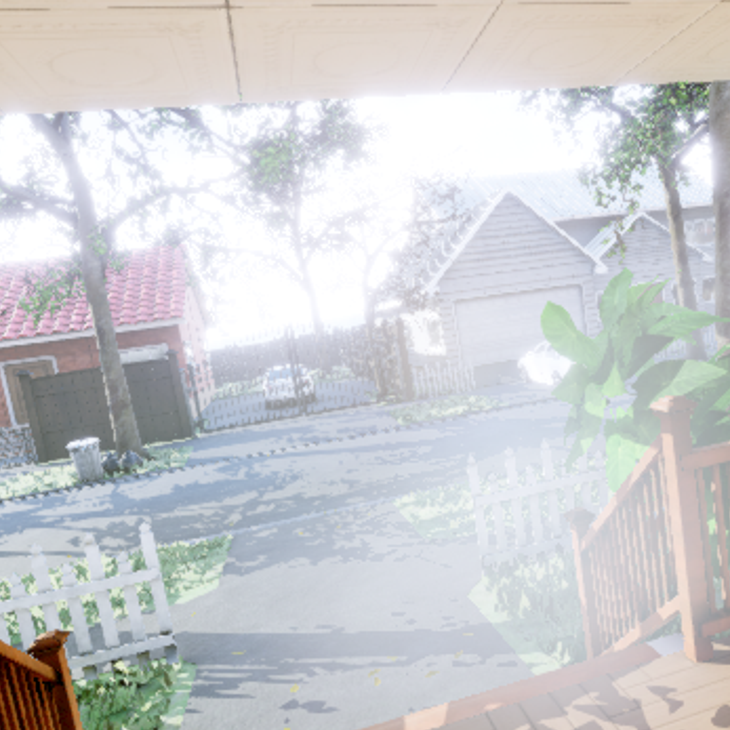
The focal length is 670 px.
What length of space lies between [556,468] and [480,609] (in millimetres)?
5374

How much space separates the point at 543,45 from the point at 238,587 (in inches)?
244

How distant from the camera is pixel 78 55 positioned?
2.82 meters

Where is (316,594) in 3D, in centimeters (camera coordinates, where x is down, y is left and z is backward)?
(230, 42, -677)

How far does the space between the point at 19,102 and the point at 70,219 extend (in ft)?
53.8

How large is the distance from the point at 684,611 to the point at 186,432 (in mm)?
19367

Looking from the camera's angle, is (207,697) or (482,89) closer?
(482,89)

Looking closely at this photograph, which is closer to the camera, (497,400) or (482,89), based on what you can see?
(482,89)

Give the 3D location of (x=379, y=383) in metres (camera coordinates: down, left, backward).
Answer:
(0.73, -0.72, -23.57)

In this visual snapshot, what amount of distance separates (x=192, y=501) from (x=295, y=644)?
297 inches

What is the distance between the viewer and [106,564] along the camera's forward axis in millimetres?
9534

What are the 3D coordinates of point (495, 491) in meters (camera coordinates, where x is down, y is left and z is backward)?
(1.20, -1.26, -6.16)

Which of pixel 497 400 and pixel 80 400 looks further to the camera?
pixel 80 400

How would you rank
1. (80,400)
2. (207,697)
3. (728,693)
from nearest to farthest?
(728,693) < (207,697) < (80,400)

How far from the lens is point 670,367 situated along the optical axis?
10.7ft

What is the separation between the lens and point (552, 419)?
582 inches

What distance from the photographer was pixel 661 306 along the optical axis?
4767mm

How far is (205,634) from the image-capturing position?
20.8 feet

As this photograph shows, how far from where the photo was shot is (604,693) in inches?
104

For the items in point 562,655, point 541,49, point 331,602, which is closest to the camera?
point 541,49

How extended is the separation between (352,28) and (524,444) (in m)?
10.8

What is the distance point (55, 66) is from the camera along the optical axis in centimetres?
290

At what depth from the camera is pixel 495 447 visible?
12909 millimetres
